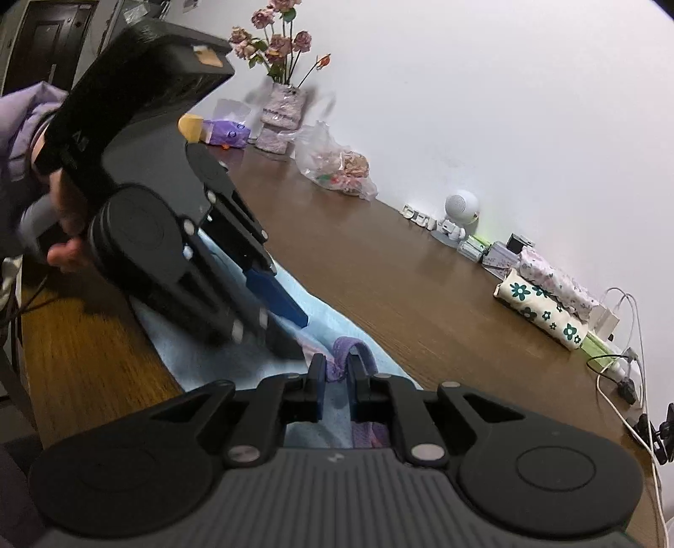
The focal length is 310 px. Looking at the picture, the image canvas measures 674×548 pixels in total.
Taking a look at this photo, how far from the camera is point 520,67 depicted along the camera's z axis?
529 millimetres

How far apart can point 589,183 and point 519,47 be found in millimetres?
377

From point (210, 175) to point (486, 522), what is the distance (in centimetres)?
21.0

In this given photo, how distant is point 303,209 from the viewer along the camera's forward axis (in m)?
0.528

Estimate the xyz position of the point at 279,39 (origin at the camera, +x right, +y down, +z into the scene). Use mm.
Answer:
(-177, -753, 735)

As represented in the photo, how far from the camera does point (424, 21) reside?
64.1cm

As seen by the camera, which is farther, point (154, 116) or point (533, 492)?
point (154, 116)

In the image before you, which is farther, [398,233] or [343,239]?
[398,233]

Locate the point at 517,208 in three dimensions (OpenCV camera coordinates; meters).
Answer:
(0.413, -0.181, 0.628)

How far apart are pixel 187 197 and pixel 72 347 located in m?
0.123

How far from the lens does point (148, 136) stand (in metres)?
0.125

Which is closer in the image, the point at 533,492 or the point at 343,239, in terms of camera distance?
the point at 533,492

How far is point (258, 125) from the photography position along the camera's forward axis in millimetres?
1030

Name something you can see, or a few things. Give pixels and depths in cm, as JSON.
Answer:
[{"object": "garment", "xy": [190, 358], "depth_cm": 17.7}, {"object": "flower vase", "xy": [282, 117], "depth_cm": 92.2}, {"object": "plastic bag", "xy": [337, 168], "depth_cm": 72.0}]

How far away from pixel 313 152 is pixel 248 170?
0.185 metres

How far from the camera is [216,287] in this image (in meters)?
0.148

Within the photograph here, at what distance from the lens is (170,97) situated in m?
0.101

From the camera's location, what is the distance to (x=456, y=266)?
1.852ft
